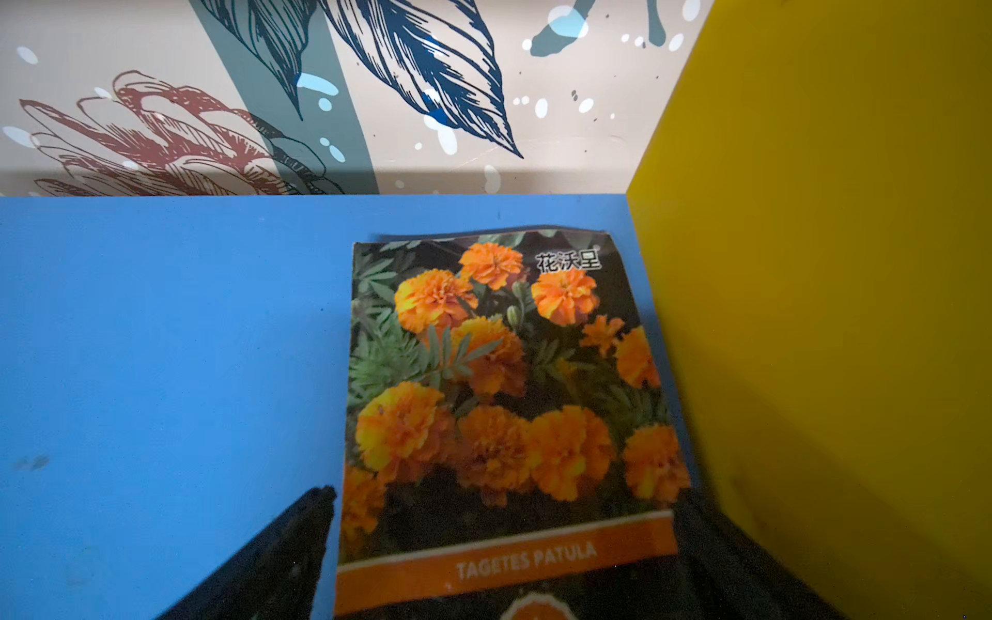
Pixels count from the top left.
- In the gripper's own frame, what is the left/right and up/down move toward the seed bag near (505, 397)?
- You point straight at the seed bag near (505, 397) after moving 0.2 cm to the right and 0.6 cm up.
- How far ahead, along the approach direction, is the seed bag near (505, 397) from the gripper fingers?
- Along the gripper's pointing direction, the seed bag near (505, 397) lies ahead of the fingertips by 3.4 cm.
